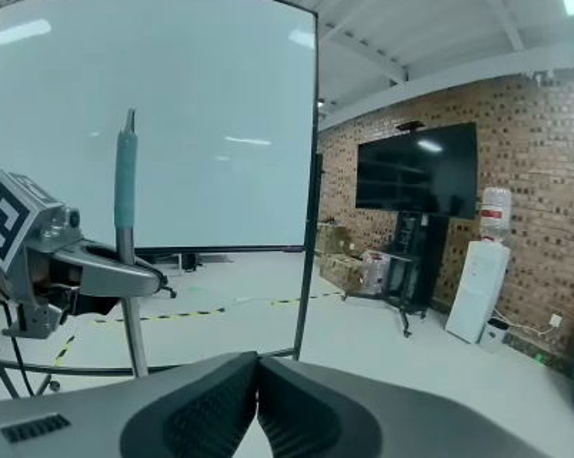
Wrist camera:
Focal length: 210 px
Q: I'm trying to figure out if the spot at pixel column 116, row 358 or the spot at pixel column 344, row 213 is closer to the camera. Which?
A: The spot at pixel column 116, row 358.
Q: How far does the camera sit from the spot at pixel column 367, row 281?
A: 241.5 cm.
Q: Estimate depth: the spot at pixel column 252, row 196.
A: 62.0 cm.
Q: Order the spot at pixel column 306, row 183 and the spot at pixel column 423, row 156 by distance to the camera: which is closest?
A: The spot at pixel column 306, row 183.
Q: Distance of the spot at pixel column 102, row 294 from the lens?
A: 14.7 cm.
